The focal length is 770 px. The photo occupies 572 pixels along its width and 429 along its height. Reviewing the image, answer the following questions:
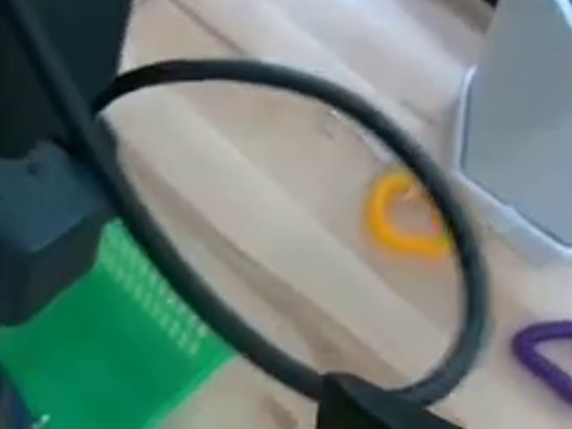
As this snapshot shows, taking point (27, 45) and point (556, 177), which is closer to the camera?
point (27, 45)

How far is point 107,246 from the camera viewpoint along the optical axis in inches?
15.34

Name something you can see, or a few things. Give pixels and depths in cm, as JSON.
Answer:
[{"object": "green tray", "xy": [111, 347], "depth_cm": 38.7}]

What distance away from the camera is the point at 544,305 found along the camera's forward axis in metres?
0.437

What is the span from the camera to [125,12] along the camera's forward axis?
0.188 meters

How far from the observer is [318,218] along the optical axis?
0.440m

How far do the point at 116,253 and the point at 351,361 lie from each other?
13.3cm

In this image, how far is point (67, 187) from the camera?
207 mm

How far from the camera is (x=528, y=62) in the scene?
14.73 inches

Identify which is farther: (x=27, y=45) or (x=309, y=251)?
(x=309, y=251)

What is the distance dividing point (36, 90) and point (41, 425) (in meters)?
0.235

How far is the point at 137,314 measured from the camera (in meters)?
0.395

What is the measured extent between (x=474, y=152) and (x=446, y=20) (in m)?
0.115

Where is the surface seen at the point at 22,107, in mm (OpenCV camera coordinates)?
(-63, -26, 178)

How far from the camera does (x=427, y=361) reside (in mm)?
413

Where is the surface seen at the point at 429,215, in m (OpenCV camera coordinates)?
(0.075, 0.002, 0.450)

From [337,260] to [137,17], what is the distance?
198 mm

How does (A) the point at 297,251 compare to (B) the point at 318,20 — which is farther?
(B) the point at 318,20
